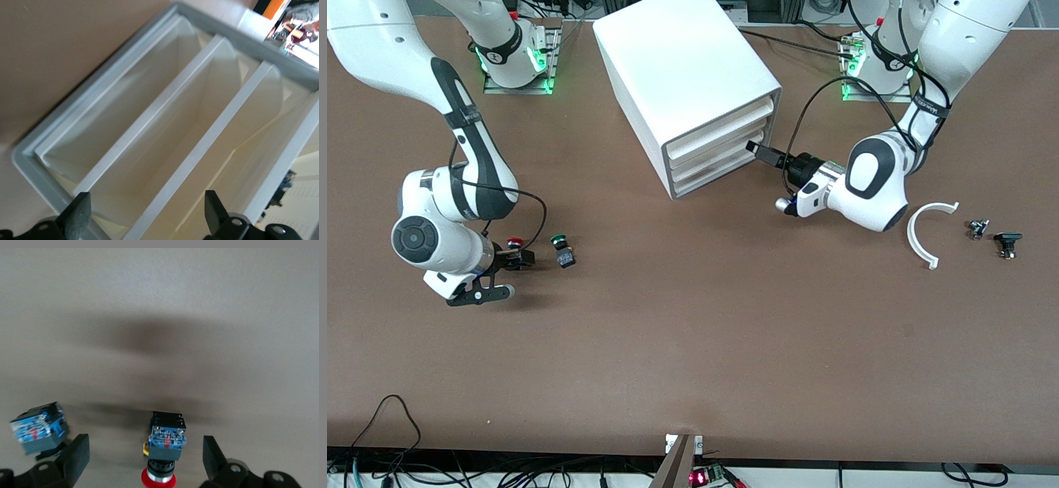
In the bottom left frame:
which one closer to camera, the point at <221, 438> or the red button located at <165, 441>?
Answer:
It's the red button located at <165, 441>.
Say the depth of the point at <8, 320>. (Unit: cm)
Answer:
Approximately 18.4 cm.
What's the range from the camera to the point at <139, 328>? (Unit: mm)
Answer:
That's 186 mm.
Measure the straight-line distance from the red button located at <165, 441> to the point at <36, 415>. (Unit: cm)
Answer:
About 12.5 cm, straight-line.
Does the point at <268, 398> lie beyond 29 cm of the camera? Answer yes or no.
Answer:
No
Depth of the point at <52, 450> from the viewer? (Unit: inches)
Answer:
Maybe 7.7 in.
